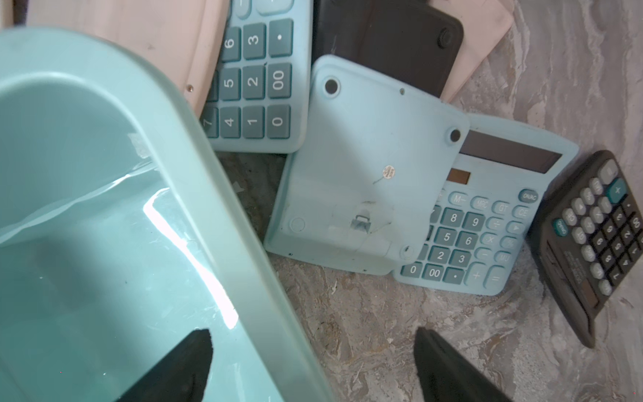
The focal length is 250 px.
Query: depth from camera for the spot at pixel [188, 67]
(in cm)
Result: 13.7
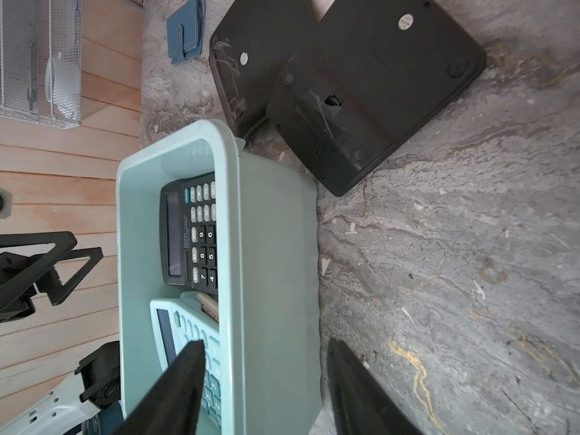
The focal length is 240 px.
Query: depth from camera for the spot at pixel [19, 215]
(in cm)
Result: 48.3
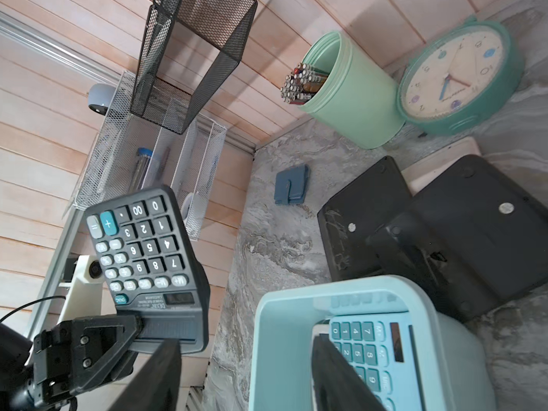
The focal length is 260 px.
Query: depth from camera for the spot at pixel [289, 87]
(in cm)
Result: 37.6
